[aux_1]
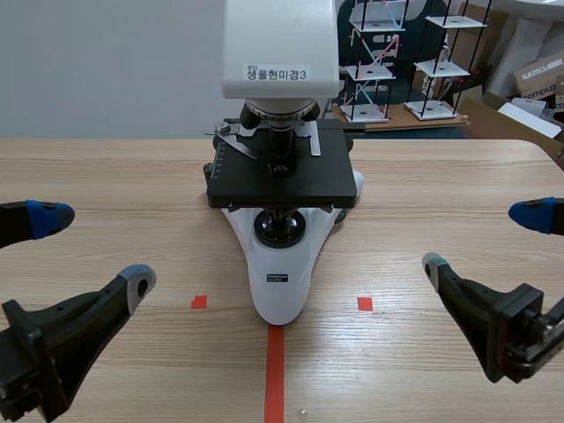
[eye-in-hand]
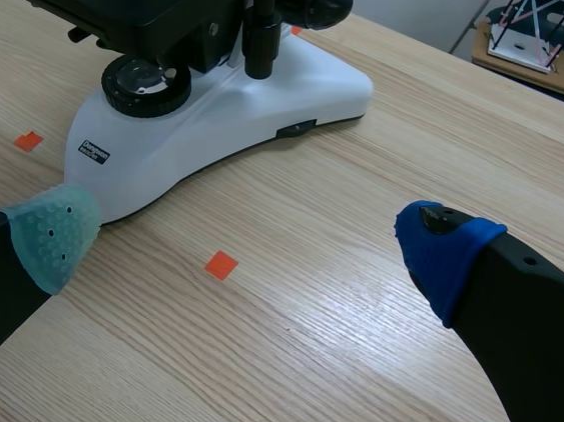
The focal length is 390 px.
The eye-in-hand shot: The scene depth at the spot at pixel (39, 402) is twenty-five centimetres.
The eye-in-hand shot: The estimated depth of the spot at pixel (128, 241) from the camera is thirty-one centimetres.
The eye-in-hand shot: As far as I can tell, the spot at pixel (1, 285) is eight centimetres from the camera.
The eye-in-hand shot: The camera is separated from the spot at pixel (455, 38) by one hundred forty-six centimetres.
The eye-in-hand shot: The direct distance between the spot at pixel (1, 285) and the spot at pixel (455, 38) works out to one hundred sixty-nine centimetres.
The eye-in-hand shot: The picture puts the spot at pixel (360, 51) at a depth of forty-eight centimetres.
